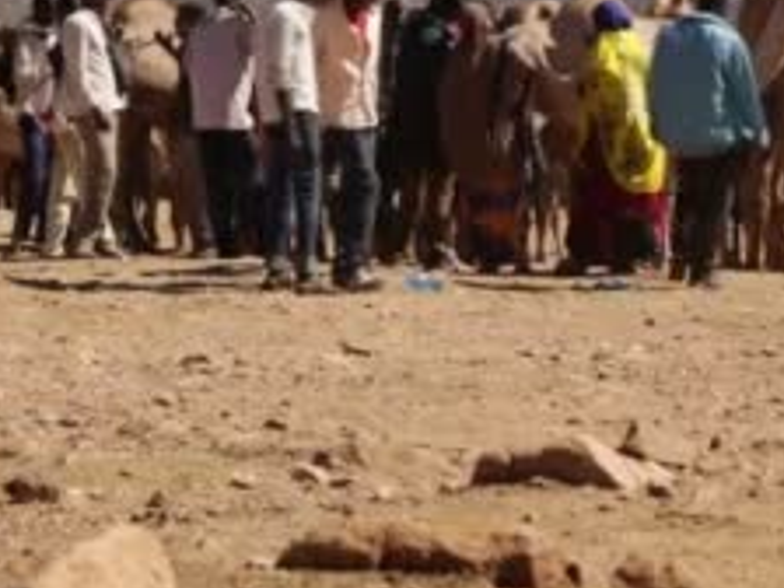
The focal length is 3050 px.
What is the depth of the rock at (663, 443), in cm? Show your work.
Opposite edges: (621, 432), (700, 457)
Real size: about 26.9 cm
Apparent size = sqrt((700 - 621)^2 + (457 - 432)^2) = 83 px
Distance from the camera = focal length * real size / apparent size = 3050 * 26.9 / 83 = 988.5 cm
